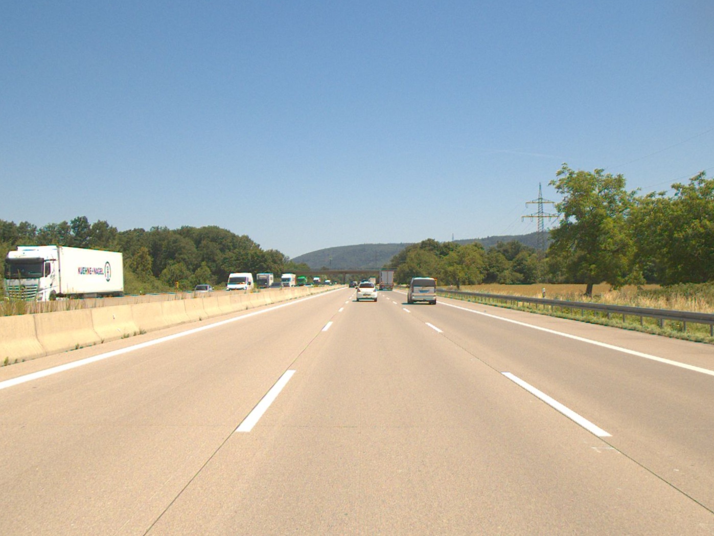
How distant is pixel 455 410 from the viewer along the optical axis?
389 inches

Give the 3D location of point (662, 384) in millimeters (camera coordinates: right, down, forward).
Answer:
(4700, 1708, 12538)

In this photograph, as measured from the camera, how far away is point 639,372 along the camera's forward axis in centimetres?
1430

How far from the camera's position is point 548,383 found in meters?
12.6

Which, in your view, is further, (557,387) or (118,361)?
(118,361)

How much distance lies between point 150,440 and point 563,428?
4258 mm

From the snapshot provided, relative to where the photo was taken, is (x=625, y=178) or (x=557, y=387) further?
(x=625, y=178)

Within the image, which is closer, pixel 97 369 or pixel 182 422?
pixel 182 422

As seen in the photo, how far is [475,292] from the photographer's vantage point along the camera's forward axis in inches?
2878

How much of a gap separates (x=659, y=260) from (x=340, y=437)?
4984 centimetres

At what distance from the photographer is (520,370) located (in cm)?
1450

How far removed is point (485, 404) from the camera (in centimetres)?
1036

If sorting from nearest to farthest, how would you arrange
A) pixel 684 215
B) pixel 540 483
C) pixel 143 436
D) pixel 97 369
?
1. pixel 540 483
2. pixel 143 436
3. pixel 97 369
4. pixel 684 215

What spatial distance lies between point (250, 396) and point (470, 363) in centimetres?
584

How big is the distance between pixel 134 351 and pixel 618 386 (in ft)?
34.6

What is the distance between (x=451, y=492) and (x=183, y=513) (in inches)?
74.3

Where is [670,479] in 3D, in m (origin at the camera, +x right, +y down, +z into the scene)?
(2.49, 1.61, 6.47)

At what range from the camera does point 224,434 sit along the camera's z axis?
333 inches

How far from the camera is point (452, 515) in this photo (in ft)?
18.0

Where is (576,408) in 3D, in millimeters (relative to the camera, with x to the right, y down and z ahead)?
(2722, 1661, 10130)

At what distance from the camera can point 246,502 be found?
228 inches

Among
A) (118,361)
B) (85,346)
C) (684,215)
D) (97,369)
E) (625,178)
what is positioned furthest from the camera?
(625,178)

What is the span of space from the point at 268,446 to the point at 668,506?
3.65 m
